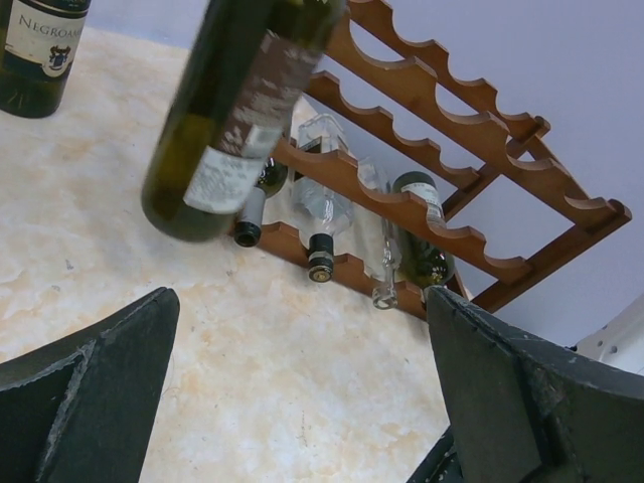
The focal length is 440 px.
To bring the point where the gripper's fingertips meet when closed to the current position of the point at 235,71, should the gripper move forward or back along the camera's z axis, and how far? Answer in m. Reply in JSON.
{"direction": "forward", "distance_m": 0.095}

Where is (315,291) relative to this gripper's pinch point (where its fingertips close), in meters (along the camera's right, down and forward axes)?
(-0.001, 0.040, 0.373)

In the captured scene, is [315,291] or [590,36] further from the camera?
[590,36]

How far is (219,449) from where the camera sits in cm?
32.8

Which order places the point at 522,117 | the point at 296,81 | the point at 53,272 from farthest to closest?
the point at 522,117 > the point at 53,272 > the point at 296,81

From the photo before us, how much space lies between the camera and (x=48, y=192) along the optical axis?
1.256ft

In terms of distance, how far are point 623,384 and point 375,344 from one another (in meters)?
0.462

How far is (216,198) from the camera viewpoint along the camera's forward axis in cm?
29.6

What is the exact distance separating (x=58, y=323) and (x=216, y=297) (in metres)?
0.144

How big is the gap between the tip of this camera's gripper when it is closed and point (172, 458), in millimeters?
229

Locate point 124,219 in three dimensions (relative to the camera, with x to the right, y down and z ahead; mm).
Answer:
(-194, -21, 415)

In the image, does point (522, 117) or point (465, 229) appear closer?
point (465, 229)

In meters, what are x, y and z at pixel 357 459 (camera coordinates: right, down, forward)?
(0.032, 0.200, 0.400)

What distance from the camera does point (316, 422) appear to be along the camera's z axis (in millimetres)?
399

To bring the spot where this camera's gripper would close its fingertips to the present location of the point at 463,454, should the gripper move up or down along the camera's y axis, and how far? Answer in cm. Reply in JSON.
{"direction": "down", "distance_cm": 3.8}

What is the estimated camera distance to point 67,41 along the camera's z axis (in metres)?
0.388

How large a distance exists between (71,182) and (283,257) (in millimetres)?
237

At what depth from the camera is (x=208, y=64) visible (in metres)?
0.246

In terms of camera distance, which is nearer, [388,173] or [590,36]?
[590,36]

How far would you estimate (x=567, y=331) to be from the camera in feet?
2.511

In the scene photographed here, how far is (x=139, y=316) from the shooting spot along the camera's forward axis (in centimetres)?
11.3

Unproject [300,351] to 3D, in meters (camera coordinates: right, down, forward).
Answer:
(-0.023, 0.112, 0.443)

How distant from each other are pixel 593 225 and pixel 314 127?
0.382 meters

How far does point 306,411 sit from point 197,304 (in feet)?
0.464

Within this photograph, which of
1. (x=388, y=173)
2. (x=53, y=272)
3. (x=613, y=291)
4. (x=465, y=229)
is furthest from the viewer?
(x=388, y=173)

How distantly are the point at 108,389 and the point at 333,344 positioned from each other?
0.398 metres

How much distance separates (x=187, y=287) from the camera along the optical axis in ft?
1.343
